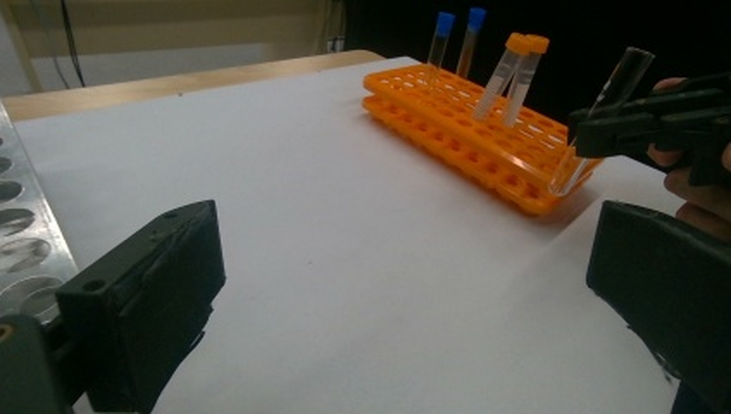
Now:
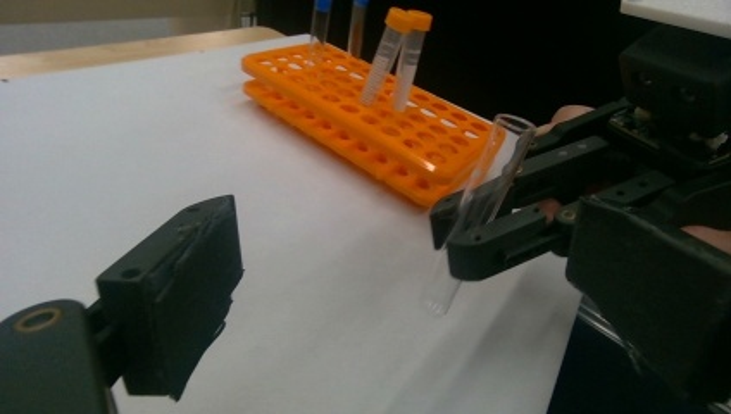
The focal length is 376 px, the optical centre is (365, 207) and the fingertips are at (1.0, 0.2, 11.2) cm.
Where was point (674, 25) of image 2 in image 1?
out of view
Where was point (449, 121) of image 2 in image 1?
[555, 137]
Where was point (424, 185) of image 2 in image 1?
[534, 194]
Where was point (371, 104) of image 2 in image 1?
[483, 119]
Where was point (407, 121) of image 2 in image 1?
[517, 136]
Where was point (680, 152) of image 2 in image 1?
out of view
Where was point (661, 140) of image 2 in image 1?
out of view
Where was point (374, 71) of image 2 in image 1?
[490, 89]
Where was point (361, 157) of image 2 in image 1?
[472, 167]
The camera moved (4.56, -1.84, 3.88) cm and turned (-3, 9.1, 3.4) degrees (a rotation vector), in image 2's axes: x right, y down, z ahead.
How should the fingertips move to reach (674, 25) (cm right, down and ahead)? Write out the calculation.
In image 1: out of view, so can't triangulate
Depth ≈ 13.1 cm
Right of the camera = (x − centre x) × depth ÷ focal length = (674 − 365) × 13.1 ÷ 376 = 10.8 cm
Down from the camera = (y − centre y) × depth ÷ focal length = (25 − 207) × 13.1 ÷ 376 = -6.3 cm
From the fingertips = (right, down, depth) − fingertips = (10.8, -6.3, 13.1) − (1.0, 0.2, 11.2) = (9.8, -6.5, 1.9) cm
Is that point where the fingertips would close? no
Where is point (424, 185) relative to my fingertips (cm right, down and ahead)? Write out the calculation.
In image 1: (534, 194)
Lens distortion: small
Corrected for the turn = (534, 194) rotated by (3, -9.1, -3.4) degrees = (465, 168)
Parallax in x = 465 − 424 = 41 px
Pixels from centre = 465 − 365 = 100 px
Depth = (focal length × move right − pixels from centre × move ahead) ÷ parallax = (376 × 4.56 − 100 × 3.88) ÷ 41 = (1714.56 − 388) ÷ 41 = 1326.56 ÷ 41 = 32.4 cm
Right of the camera = (x − centre x) × depth ÷ focal length = (424 − 365) × 32.4 ÷ 376 = 5.1 cm
Down from the camera = (y − centre y) × depth ÷ focal length = (185 − 207) × 32.4 ÷ 376 = -1.9 cm
From the fingertips = (right, down, depth) − fingertips = (5.1, -1.9, 32.4) − (1.0, 0.2, 11.2) = (4.1, -2.1, 21.2) cm
Is that point where the fingertips would close? no
